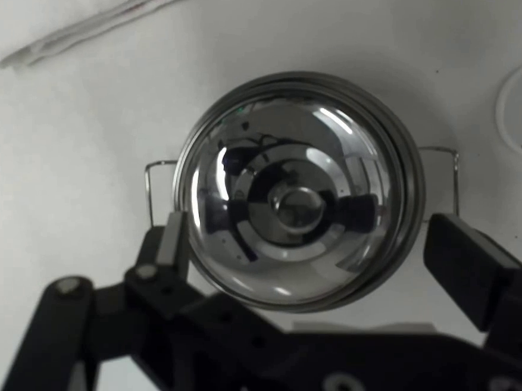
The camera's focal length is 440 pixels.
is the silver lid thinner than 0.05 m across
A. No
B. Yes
A
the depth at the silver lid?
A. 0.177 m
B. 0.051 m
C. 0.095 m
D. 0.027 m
A
